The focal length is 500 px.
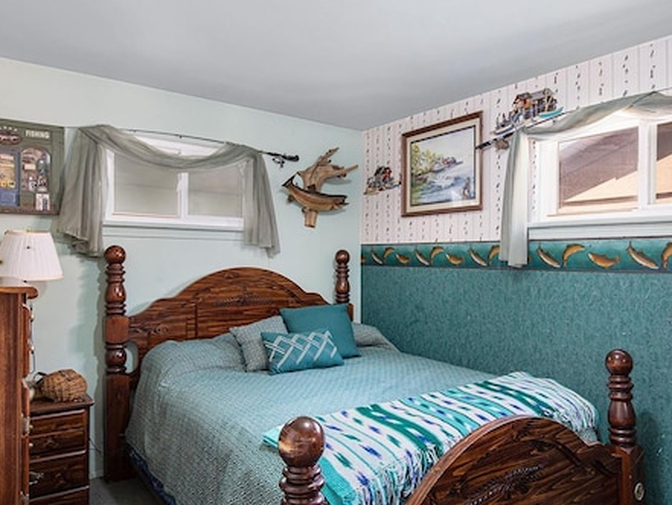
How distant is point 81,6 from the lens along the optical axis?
93.5 inches

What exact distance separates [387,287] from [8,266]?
246 centimetres

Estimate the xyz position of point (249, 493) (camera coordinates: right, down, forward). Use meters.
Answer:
(-0.29, 0.81, 1.70)

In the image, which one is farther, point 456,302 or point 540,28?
point 456,302

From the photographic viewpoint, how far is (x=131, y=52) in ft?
9.38

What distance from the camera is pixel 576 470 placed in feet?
6.36

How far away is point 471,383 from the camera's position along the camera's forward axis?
2.53 m

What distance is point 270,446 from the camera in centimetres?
179

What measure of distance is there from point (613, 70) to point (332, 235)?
234 centimetres

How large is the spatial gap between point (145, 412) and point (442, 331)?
1.96 m

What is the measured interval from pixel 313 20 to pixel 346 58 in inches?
18.1

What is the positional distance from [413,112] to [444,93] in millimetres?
449

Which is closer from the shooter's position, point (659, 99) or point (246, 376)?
point (659, 99)

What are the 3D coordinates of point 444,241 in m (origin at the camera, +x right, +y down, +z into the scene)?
(0.79, -0.08, 3.58)

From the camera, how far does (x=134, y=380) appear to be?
325 centimetres

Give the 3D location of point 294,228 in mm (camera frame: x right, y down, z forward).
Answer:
(-311, -188, 4001)

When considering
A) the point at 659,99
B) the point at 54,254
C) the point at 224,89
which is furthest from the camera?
the point at 224,89

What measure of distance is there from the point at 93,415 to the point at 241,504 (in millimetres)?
1941

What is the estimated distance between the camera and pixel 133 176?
343 centimetres

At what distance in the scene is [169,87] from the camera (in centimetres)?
342

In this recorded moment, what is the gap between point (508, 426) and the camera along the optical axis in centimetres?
172

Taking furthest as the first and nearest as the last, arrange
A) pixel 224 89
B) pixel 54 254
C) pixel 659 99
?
pixel 224 89 → pixel 54 254 → pixel 659 99

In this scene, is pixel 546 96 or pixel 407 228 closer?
pixel 546 96
